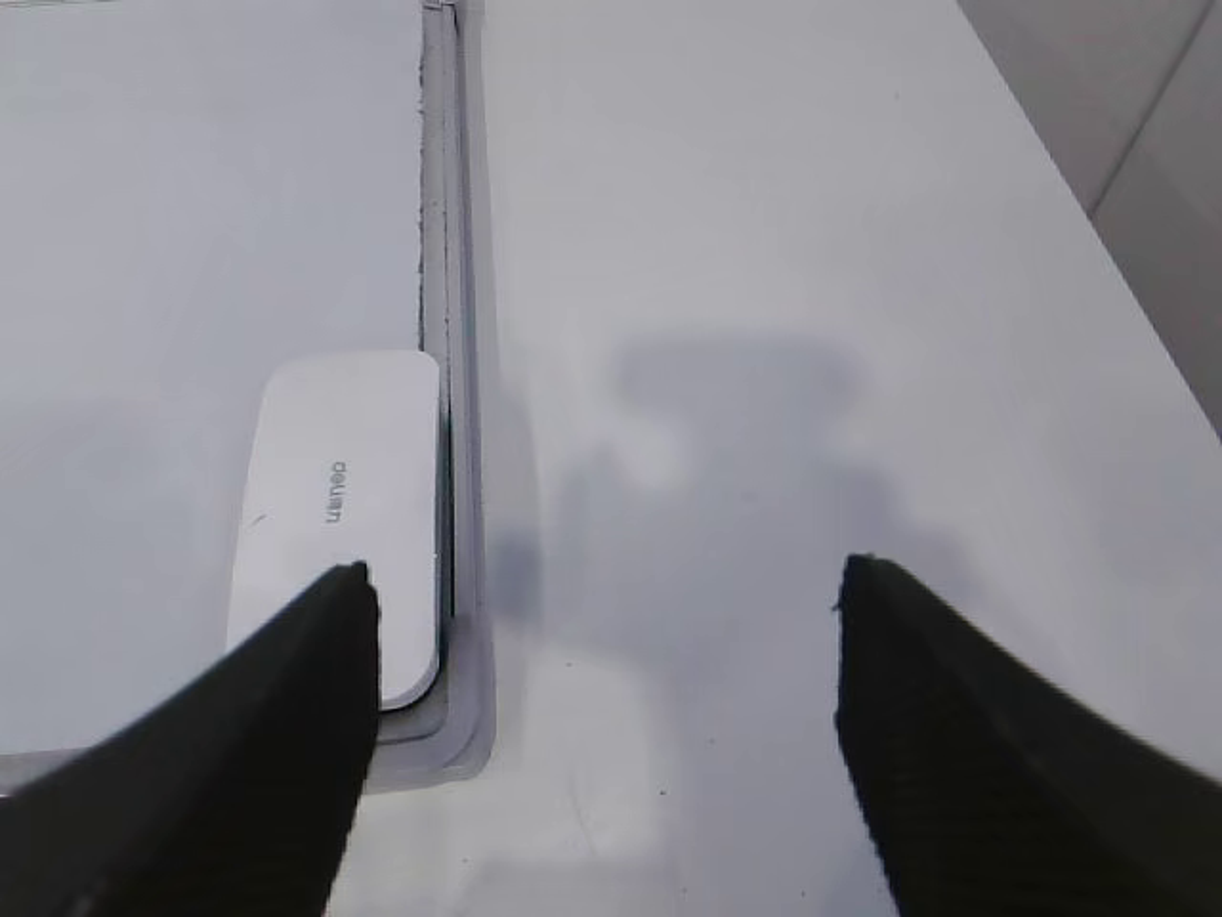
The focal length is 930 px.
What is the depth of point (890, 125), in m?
0.486
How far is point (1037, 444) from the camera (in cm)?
37.1
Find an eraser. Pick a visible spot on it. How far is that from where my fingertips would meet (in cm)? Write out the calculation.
Where the fingertips would meet: at (606, 619), depth ≈ 12.1 cm
Eraser: at (338, 516), depth ≈ 29.5 cm
Ahead = object depth − fingertip depth = 29.5 − 12.1 = 17.4 cm
Right of the fingertips ≈ -8.6 cm
Down from the fingertips ≈ 0.4 cm
Straight-line distance = √(ahead² + right² + down²) = √(17.4² + (-8.6)² + 0.4²) = 19.4 cm
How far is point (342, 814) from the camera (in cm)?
10.6
